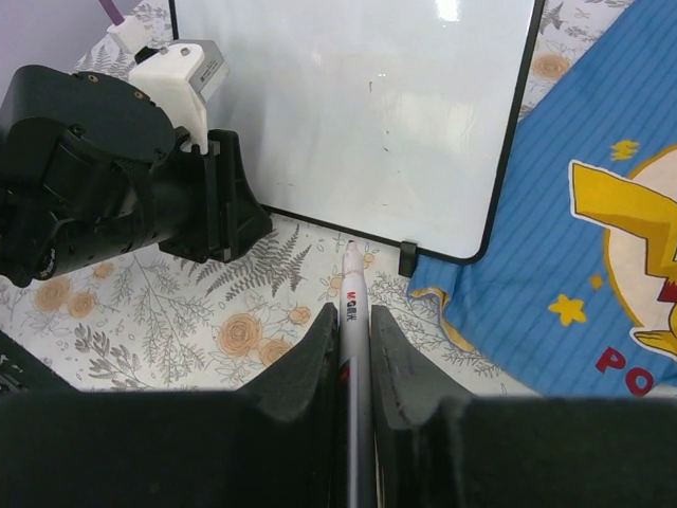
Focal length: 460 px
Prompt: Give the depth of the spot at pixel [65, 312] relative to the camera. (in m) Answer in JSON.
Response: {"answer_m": 0.460}

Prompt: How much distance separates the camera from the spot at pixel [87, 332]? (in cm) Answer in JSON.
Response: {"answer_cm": 44.4}

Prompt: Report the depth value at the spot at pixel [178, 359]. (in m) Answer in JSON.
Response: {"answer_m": 0.411}

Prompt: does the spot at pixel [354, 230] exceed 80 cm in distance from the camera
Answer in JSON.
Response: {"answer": false}

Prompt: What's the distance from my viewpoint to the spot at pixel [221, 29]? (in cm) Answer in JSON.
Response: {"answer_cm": 37.7}

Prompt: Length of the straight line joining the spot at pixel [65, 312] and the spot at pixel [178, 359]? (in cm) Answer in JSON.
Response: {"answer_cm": 14.1}

